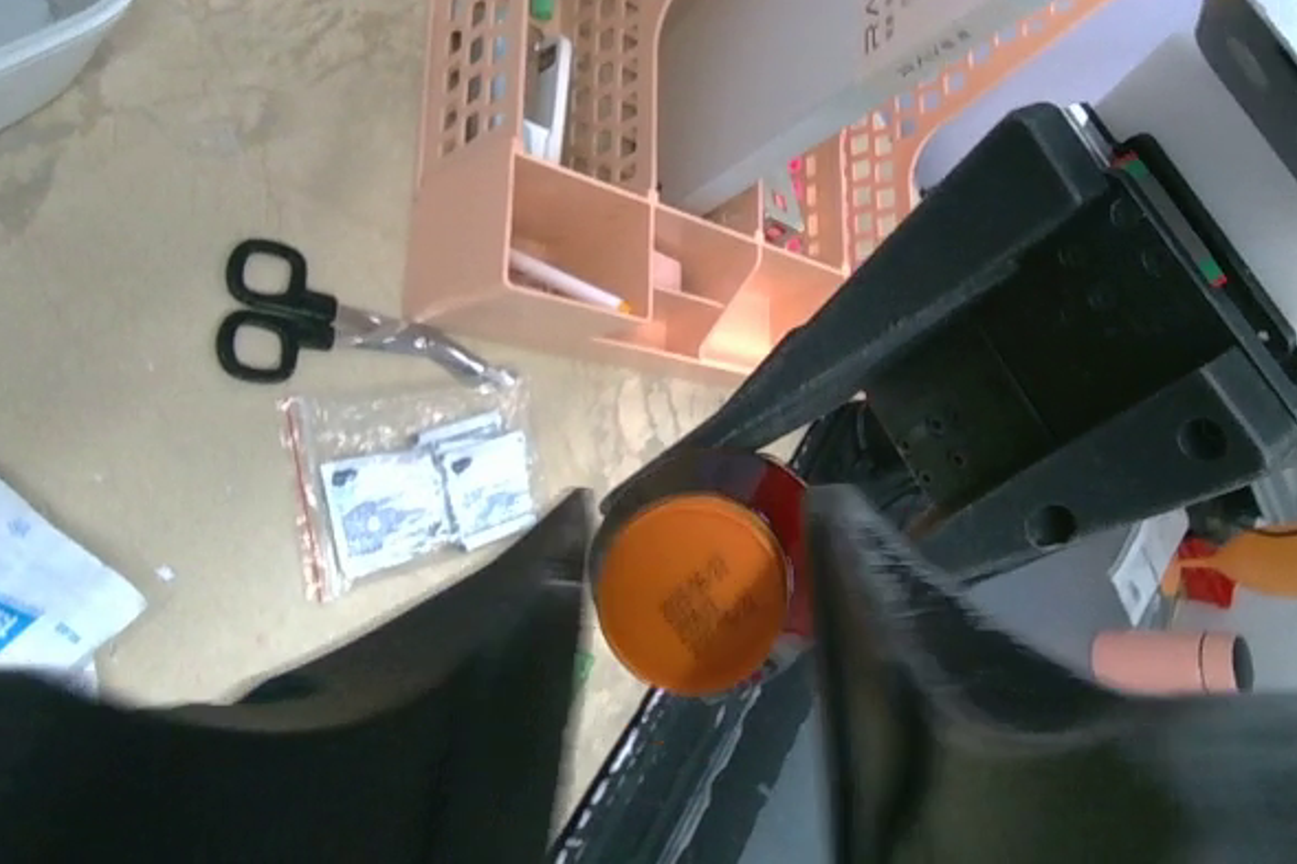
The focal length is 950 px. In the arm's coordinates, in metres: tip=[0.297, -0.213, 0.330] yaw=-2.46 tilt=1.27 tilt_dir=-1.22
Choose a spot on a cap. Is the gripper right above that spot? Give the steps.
Cap: at (695, 572)
Where the gripper would land: (126, 576)
Offset right in the picture ≈ -0.005 m (measured in the arm's xy plane; from this camera angle, the point appears right of the landing spot)
Offset up in the picture ≈ -0.010 m
Picture right, in the arm's axes = (cos(yaw), sin(yaw)) = (cos(-2.46), sin(-2.46)) = (-0.777, -0.630)
Picture up, in the arm's axes = (-sin(yaw), cos(yaw)) = (0.630, -0.777)
Move = offset right × picture right + offset up × picture up = -0.005 × (-0.777, -0.630) + (-0.010) × (0.630, -0.777) = (-0.002, 0.011) m
New position = tip + move = (0.297, -0.213) + (-0.002, 0.011) = (0.295, -0.202) m
Distance to move = √((-0.002)² + 0.011²) = 0.011 m
Lined up (within 0.02 m)? 0.011 < 0.02, so yes
